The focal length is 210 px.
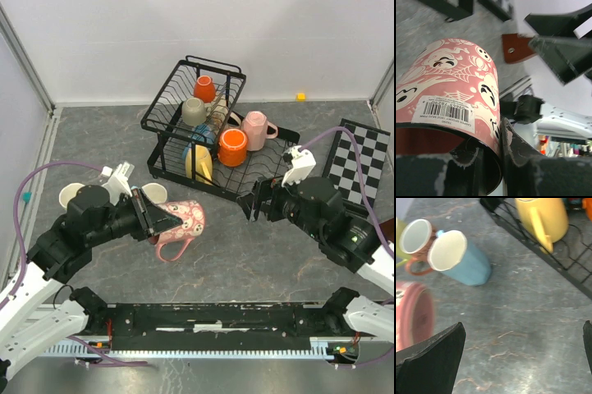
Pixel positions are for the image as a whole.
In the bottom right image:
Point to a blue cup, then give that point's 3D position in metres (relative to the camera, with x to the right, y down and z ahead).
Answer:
(461, 257), at (-0.053, -0.067, 0.376)

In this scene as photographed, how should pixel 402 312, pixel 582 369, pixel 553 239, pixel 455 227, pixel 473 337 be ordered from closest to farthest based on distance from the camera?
pixel 402 312, pixel 582 369, pixel 553 239, pixel 473 337, pixel 455 227

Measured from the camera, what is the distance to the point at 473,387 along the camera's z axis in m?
0.41

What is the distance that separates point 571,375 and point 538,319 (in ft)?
0.38

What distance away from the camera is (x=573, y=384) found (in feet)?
1.06

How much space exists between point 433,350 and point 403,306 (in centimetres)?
12.0

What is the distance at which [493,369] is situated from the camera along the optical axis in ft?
1.32

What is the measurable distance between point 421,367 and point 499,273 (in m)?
0.38

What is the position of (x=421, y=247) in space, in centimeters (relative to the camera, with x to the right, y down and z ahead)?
(-14.2, -9.7, 45.1)

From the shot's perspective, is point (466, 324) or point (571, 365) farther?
point (466, 324)

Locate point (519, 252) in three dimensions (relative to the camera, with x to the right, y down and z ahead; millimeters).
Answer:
(56, -95, 456)

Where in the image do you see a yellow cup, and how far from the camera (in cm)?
(542, 211), 32.6 cm

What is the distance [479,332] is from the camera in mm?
444

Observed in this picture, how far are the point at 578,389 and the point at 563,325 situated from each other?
0.11 meters

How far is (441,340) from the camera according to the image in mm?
113

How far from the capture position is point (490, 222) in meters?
0.53

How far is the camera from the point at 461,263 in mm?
382

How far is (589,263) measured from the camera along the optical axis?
0.37 metres

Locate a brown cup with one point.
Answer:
[416, 237]

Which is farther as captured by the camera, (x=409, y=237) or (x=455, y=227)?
(x=455, y=227)
